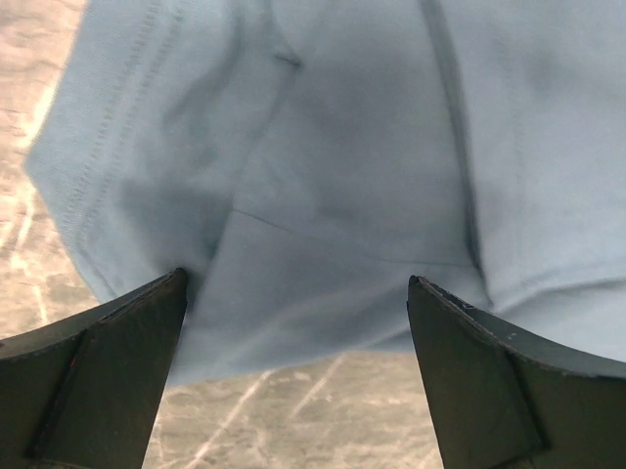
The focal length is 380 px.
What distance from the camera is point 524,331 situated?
91 mm

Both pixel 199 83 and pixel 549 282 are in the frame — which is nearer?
pixel 199 83

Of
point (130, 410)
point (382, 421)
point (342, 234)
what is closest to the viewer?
point (130, 410)

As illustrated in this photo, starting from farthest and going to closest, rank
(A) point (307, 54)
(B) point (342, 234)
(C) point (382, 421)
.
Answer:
(C) point (382, 421) → (B) point (342, 234) → (A) point (307, 54)

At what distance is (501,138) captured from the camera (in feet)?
0.42

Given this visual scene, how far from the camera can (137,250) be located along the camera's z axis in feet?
0.50

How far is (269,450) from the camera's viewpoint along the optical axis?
0.732 ft

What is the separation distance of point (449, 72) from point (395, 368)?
0.503 feet

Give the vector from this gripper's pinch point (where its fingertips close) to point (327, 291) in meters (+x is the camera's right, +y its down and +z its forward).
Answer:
(0.012, 0.004, 0.006)

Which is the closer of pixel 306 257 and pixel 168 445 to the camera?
pixel 306 257

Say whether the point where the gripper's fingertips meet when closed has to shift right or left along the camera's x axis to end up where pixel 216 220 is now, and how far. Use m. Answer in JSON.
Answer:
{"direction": "left", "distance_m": 0.031}

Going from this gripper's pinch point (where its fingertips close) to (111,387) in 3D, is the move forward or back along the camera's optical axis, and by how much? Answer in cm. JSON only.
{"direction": "back", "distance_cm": 5.5}

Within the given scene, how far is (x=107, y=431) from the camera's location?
3.65 inches

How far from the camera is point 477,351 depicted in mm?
86

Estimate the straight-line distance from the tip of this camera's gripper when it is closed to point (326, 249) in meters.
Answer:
0.02

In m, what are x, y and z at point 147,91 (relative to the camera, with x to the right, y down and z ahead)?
(-0.058, -0.052, 0.134)

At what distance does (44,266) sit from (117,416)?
90 mm

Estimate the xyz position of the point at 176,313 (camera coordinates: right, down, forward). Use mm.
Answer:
(-49, 28, 138)

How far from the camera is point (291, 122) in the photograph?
0.14 metres

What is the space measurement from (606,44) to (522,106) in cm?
3.3

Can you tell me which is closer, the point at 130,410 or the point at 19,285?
the point at 130,410

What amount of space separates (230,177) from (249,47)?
1.84 inches

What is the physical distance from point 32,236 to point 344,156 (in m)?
0.13

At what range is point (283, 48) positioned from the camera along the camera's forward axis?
5.14 inches

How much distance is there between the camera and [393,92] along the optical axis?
0.12 metres

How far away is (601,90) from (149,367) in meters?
0.18

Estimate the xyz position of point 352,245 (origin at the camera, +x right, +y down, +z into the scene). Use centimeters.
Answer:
(1.6, 0.3, 15.2)
